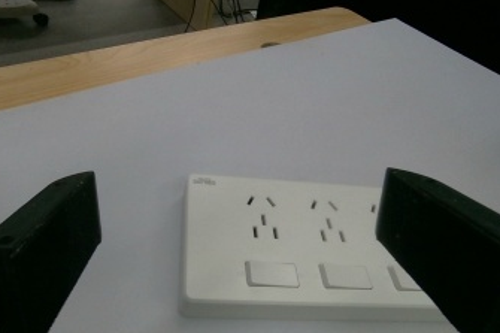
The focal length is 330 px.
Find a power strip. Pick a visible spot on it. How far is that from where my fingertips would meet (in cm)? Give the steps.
Where the fingertips would meet: pixel (232, 187), depth: about 11.4 cm
Power strip: pixel (305, 248), depth: about 19.5 cm
Ahead = object depth - fingertip depth = 19.5 - 11.4 = 8.1 cm
Right of the fingertips: about 5.1 cm
Down from the fingertips: about 4.2 cm
Distance = sqrt(ahead^2 + right^2 + down^2) = sqrt(8.1^2 + 5.1^2 + 4.2^2) = 10.5 cm
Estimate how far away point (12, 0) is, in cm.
142.5
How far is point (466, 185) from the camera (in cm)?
29.0
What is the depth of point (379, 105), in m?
0.36
